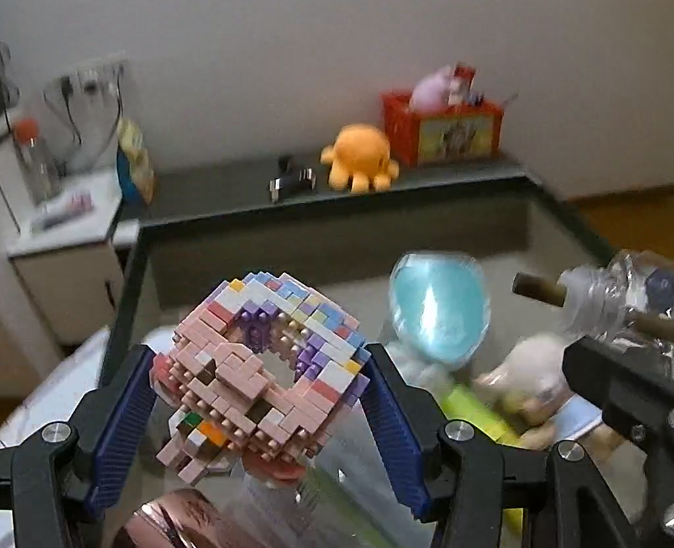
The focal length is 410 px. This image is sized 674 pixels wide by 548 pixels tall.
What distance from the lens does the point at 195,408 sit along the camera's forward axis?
83 millimetres

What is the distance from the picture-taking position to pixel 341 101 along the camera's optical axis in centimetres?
114.2

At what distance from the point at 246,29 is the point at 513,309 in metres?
1.04

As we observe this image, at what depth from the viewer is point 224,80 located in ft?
3.33

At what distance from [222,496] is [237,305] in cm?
10.0

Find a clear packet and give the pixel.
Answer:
[343, 531]

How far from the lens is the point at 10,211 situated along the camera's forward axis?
2.587ft

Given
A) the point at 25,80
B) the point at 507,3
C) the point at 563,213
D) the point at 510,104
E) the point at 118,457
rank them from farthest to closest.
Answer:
the point at 510,104 > the point at 507,3 > the point at 25,80 > the point at 563,213 > the point at 118,457

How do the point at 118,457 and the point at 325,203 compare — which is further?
the point at 325,203

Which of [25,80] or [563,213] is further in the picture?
[25,80]

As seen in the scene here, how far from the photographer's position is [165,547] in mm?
102

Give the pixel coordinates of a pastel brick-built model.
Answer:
[257,373]

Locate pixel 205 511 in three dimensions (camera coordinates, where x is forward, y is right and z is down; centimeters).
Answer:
(12.1, -4.2, 8.5)

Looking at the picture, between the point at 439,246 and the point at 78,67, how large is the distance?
1.12 m

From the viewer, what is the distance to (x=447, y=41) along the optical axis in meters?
1.10

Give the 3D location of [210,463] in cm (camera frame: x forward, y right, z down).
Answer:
(8.0, -2.6, 4.3)

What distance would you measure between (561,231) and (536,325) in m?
0.07

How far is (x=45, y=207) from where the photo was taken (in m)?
0.89

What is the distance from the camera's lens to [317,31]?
995 millimetres
